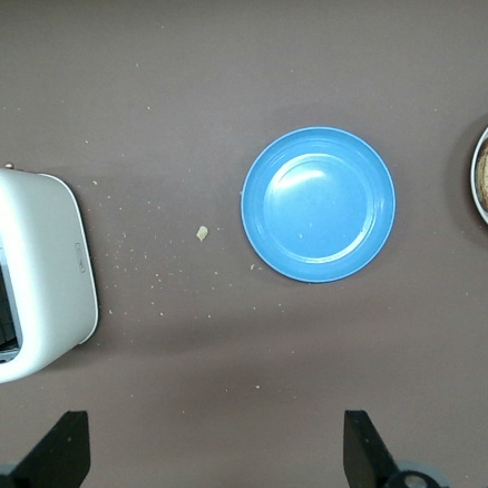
Operator: Which way should the toaster slide to reach the farther side edge of the photo, right or left?
Robot: right
Operator: To close the sideways distance to the toaster, should the arm shift left or right as seen by the wrist camera?
Robot: left
